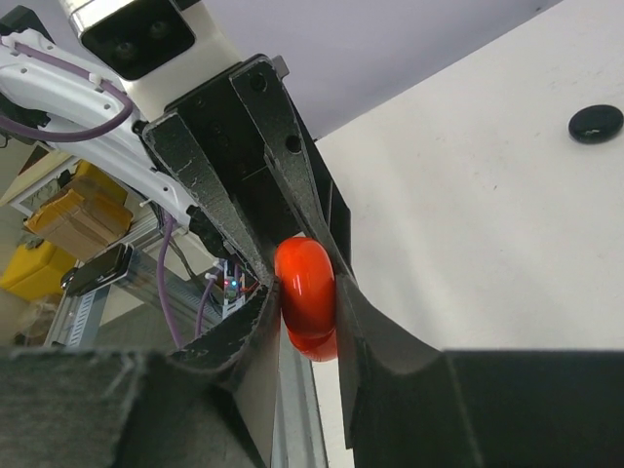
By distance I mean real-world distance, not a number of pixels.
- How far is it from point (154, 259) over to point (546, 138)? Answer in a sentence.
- Going straight from point (154, 259) to point (546, 138) covers 30.1 inches.
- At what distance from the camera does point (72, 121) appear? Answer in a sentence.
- Point (72, 121) appears at a camera distance of 14.9 inches.
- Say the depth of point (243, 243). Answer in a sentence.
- The depth at point (243, 243) is 7.1 inches.
